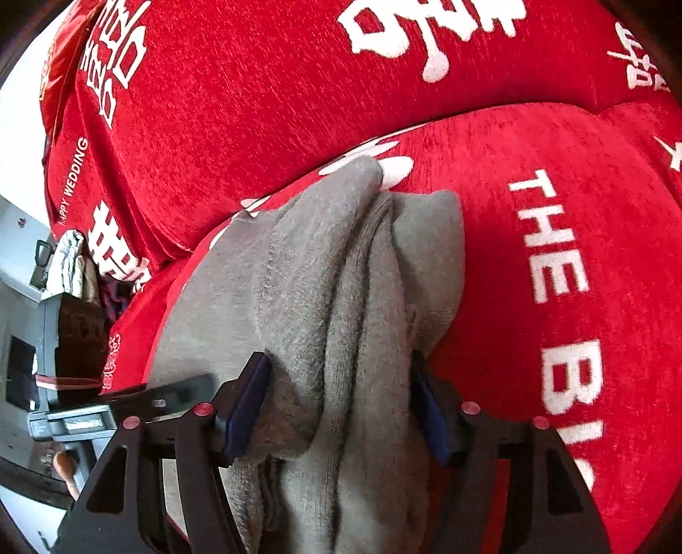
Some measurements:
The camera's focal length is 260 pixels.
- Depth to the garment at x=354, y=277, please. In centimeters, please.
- 11.3 cm
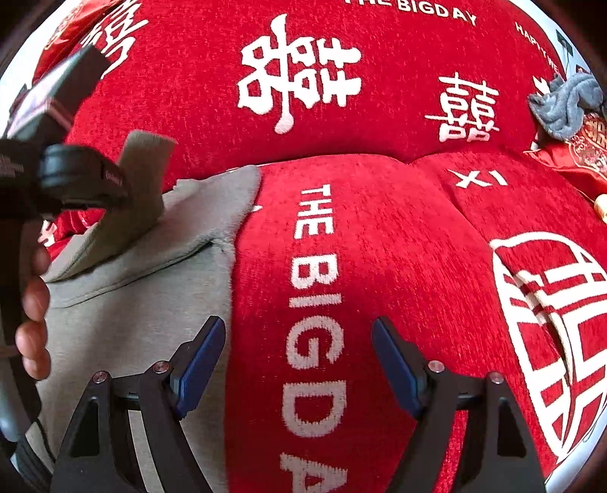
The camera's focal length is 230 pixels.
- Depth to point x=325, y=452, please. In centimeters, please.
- 8.4 cm
